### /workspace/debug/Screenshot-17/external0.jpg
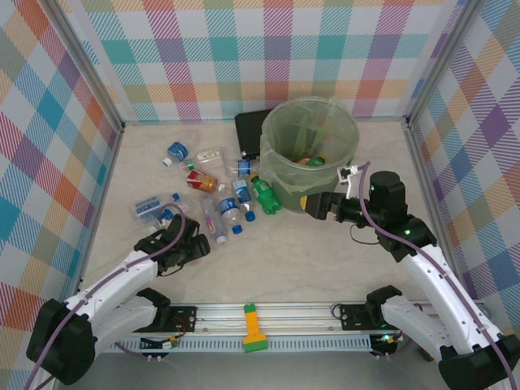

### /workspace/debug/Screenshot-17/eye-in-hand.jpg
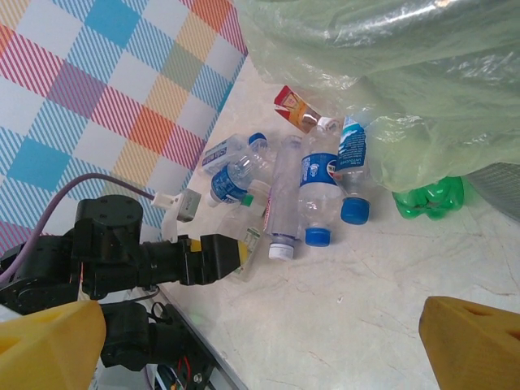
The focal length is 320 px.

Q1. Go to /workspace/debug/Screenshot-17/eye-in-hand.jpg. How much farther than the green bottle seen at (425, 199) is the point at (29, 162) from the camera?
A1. approximately 350mm

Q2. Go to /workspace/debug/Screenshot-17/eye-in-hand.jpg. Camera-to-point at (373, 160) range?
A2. approximately 148mm

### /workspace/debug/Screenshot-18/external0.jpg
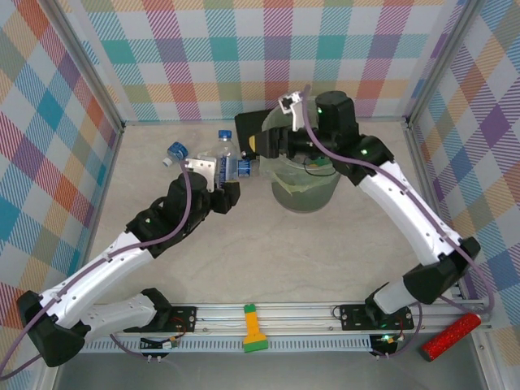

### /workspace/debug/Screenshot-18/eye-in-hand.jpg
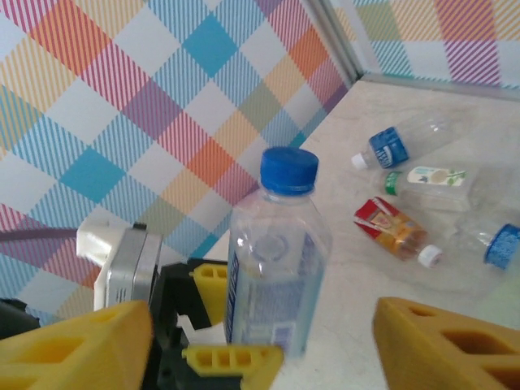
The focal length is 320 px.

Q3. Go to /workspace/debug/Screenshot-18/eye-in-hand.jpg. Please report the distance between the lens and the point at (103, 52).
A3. approximately 552mm

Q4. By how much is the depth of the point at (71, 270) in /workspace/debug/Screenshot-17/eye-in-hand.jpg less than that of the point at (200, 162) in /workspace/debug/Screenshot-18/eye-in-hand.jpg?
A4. 375mm

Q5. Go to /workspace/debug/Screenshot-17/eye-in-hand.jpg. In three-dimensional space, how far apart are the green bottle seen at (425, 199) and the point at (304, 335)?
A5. approximately 216mm

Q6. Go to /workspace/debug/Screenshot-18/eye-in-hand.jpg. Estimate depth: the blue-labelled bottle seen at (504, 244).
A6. approximately 361mm

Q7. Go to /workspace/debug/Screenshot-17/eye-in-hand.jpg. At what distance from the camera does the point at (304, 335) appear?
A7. approximately 390mm

